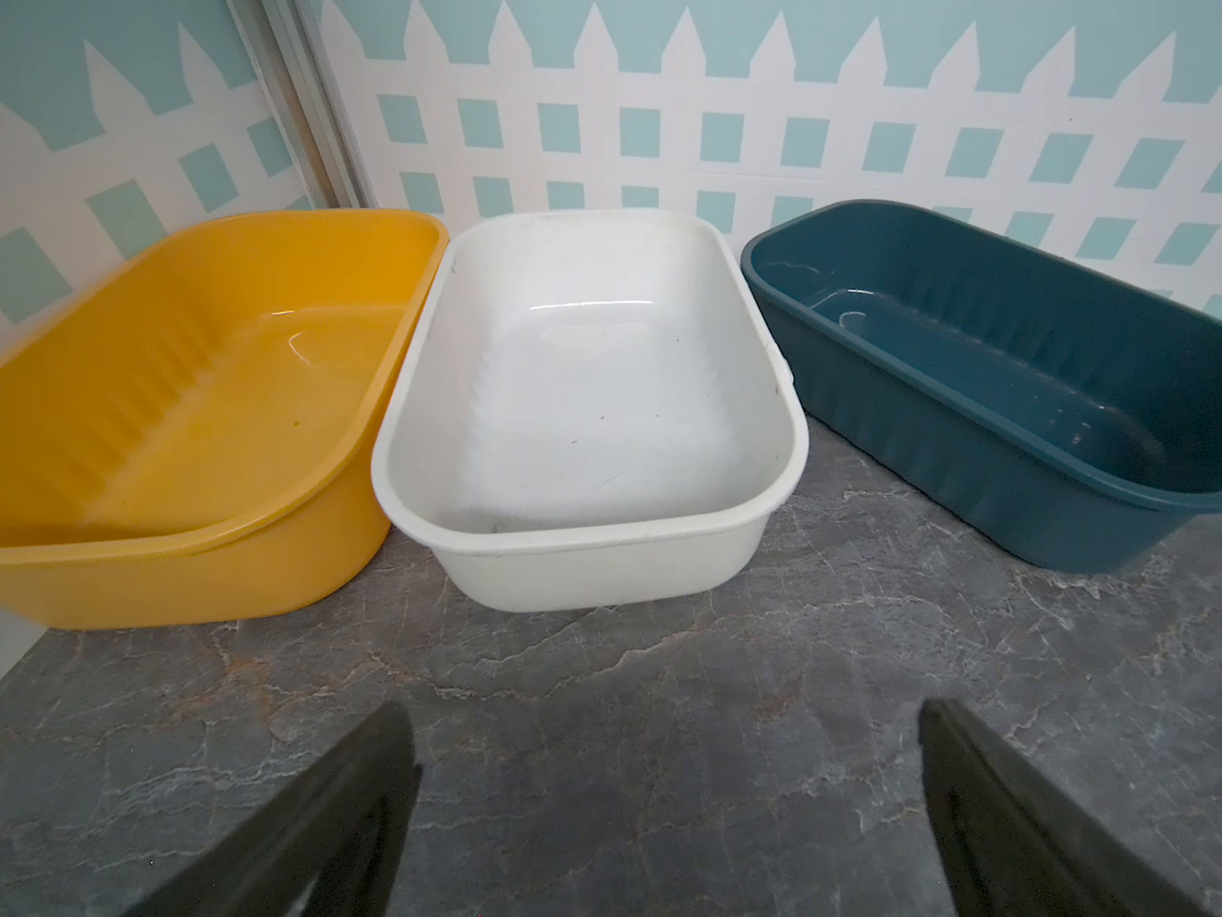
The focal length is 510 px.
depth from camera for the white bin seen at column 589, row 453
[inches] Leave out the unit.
10.9
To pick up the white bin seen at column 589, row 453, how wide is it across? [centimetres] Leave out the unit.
15.9
